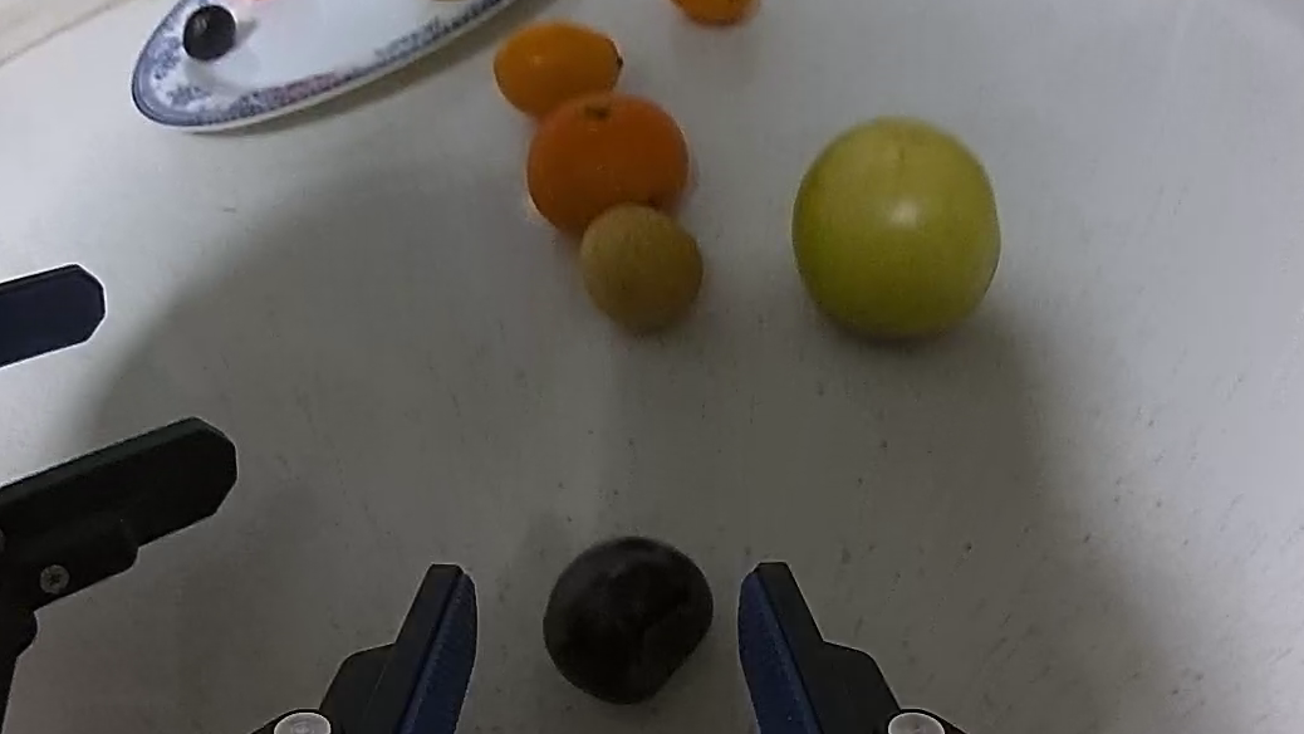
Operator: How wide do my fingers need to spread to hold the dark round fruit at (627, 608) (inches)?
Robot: 1.2in
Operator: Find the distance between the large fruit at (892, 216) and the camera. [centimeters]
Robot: 14.6cm
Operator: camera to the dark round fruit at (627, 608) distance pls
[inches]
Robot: 5.0in
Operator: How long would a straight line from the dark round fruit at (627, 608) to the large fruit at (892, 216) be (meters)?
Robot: 0.091m
